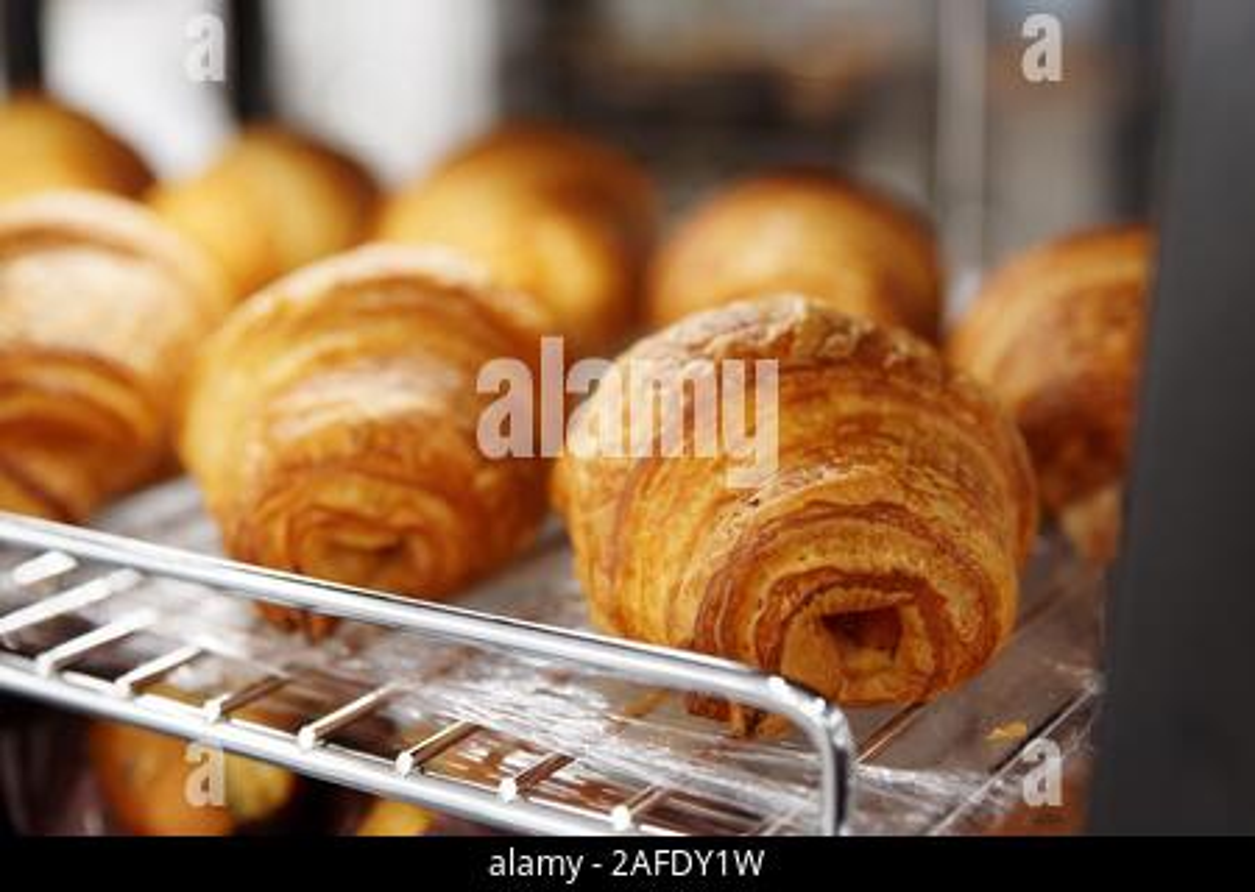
**Is the croissant at pixel x=815, y=522 small enough across to fit a 150 mm opening?**
Yes.

**Could you estimate how far the croissant at pixel x=815, y=522 is from the camera? No need to be exact.**
468 mm.

